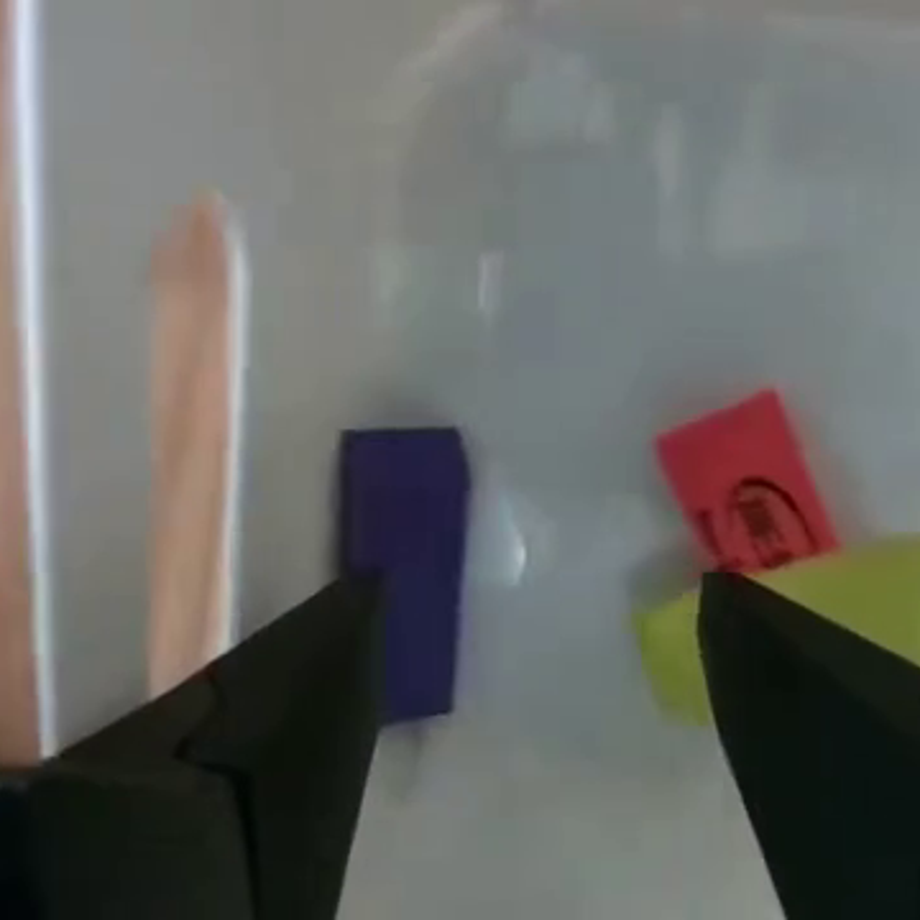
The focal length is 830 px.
* **the purple eraser distance (gripper tips):** 37 mm
